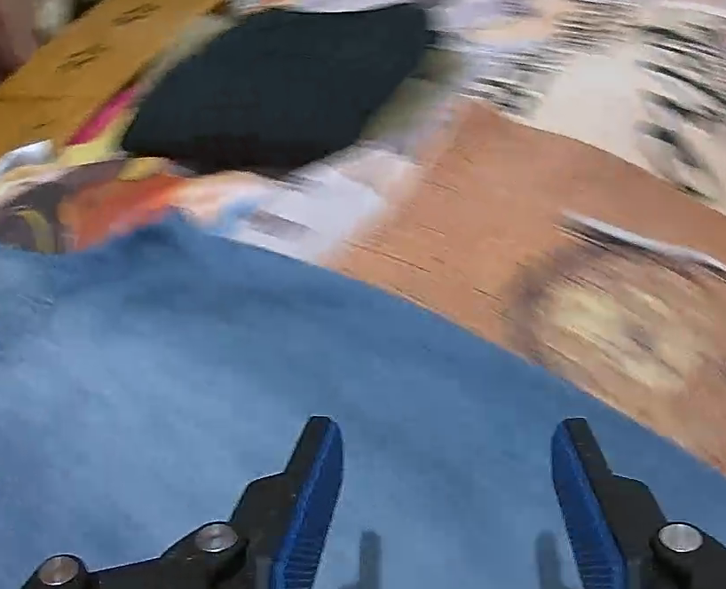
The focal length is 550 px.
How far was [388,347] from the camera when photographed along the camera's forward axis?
0.675ft

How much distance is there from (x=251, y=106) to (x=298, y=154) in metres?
0.07

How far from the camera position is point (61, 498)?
179mm

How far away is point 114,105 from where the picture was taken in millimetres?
547

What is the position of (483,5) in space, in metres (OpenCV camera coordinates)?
(0.125, -0.326, 0.546)

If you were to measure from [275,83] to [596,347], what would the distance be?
314 millimetres

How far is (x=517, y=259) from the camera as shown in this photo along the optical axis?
0.29m

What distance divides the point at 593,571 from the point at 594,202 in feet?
0.92

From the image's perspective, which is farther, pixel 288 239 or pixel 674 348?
pixel 288 239

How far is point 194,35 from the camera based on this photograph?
1.753 feet

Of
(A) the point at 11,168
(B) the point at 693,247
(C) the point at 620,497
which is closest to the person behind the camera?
(C) the point at 620,497

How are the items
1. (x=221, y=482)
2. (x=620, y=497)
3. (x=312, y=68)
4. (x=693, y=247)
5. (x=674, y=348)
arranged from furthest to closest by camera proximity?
(x=312, y=68) > (x=693, y=247) > (x=674, y=348) > (x=221, y=482) > (x=620, y=497)

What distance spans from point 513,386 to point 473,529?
0.184 feet

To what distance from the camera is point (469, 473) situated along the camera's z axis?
6.64 inches

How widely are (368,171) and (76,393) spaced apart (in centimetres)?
20.8

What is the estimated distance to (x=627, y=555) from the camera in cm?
6.7

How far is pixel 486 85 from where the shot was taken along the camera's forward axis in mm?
367

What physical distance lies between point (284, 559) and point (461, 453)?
0.11m

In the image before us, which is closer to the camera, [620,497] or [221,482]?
[620,497]

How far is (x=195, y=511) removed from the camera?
169 millimetres

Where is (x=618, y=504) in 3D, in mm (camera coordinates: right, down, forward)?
(41, 35, 79)

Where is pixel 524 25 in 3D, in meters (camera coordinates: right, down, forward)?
(0.167, -0.294, 0.526)

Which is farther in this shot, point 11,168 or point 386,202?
point 11,168
